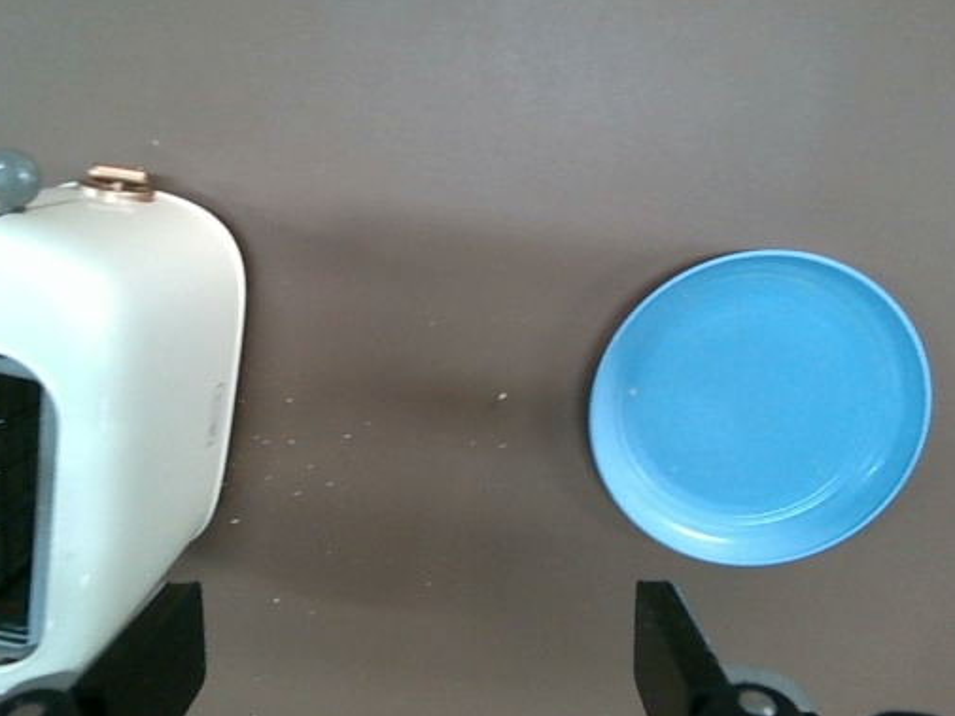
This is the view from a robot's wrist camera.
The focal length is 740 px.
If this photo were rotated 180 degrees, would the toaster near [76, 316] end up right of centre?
yes
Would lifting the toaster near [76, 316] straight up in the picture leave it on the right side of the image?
no
